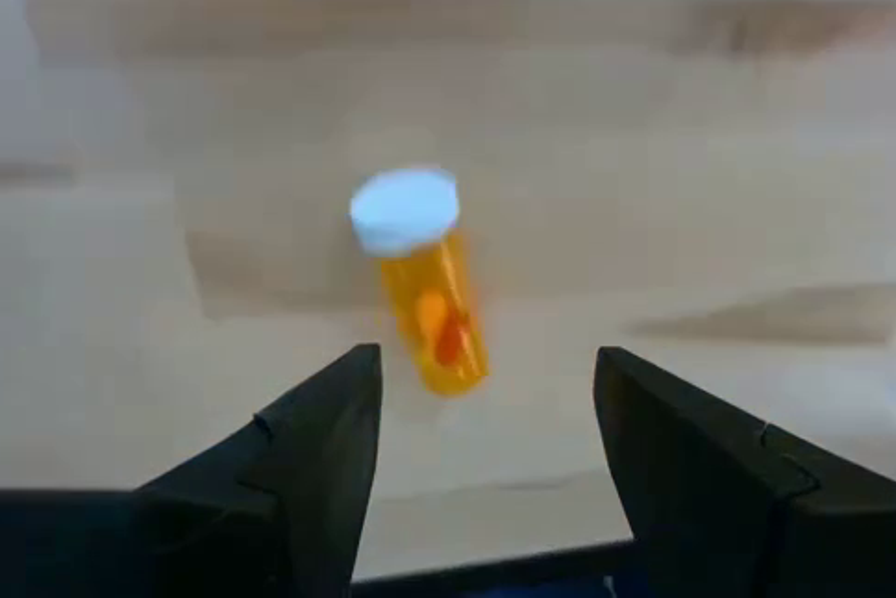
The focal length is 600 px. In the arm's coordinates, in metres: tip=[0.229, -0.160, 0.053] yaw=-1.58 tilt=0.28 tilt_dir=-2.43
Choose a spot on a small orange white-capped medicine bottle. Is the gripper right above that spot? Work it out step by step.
Small orange white-capped medicine bottle: pixel (426, 295)
Going straight down, the gripper lands at: (436, 215)
Offset right in the picture: about -0.004 m
Offset up in the picture: about -0.025 m
Picture right, in the arm's axes = (cos(yaw), sin(yaw)) = (cos(-1.58), sin(-1.58)) = (-0.009, -1.000)
Picture up, in the arm's axes = (-sin(yaw), cos(yaw)) = (1.000, -0.009)
Move = offset right * picture right + offset up * picture up = -0.004 * (-0.009, -1.000) + (-0.025) * (1.000, -0.009) = (-0.025, 0.004) m
New position = tip + move = (0.229, -0.160) + (-0.025, 0.004) = (0.204, -0.156) m
Distance to move = sqrt((-0.025)^2 + 0.004^2) = 0.025 m
Lined up (within 0.02 m)? 0.025 >= 0.02, so no
